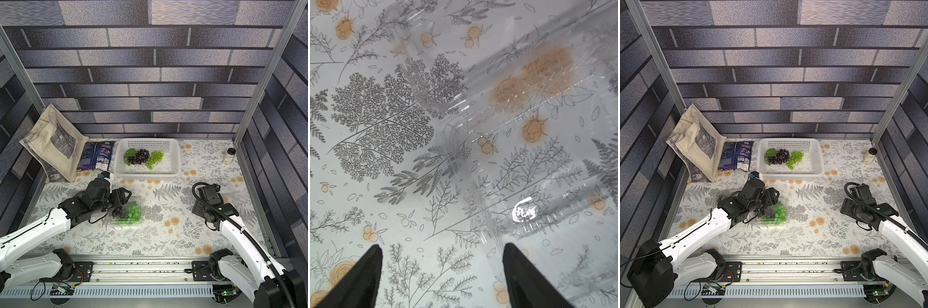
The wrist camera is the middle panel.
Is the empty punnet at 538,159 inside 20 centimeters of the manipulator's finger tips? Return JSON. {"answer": true}
